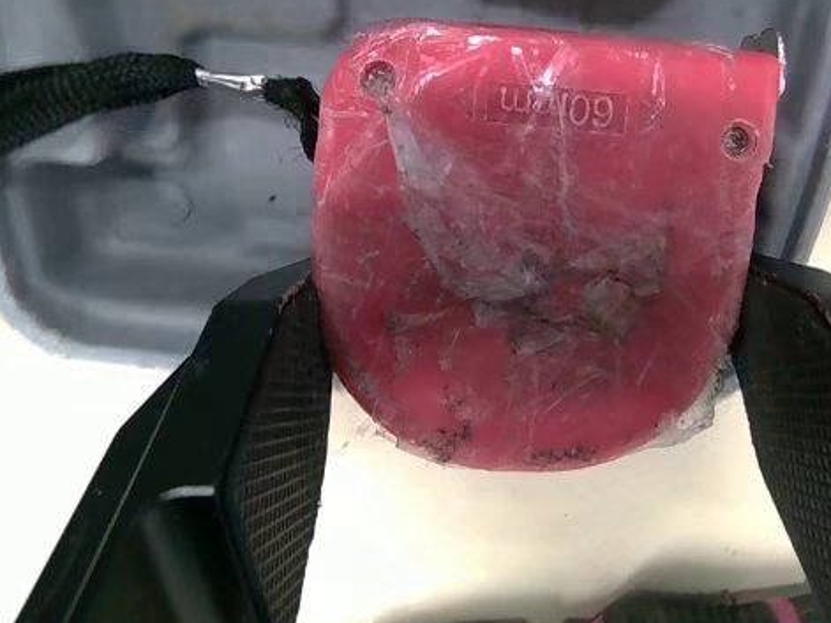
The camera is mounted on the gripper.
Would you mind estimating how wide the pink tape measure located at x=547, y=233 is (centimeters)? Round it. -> 5 cm
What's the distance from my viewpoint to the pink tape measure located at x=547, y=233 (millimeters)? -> 84 mm
